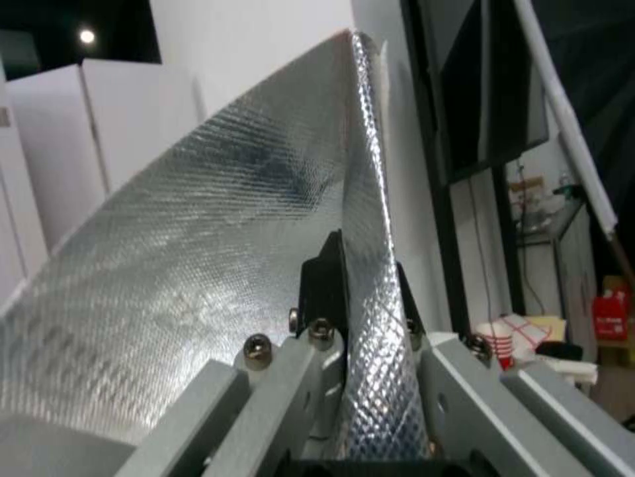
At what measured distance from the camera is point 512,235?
120.2 cm

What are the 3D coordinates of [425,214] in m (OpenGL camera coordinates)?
(0.311, 0.055, -0.940)

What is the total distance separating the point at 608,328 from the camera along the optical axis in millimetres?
2041

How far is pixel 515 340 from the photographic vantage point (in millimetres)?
1089

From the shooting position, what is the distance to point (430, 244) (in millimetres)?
945

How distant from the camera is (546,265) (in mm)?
1543

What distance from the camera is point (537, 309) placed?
1.551 meters

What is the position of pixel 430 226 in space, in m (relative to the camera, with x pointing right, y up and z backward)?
(0.331, 0.029, -0.953)

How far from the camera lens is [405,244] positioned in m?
0.876

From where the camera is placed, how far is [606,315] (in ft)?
6.716

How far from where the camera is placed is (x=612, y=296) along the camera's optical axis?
2022 mm
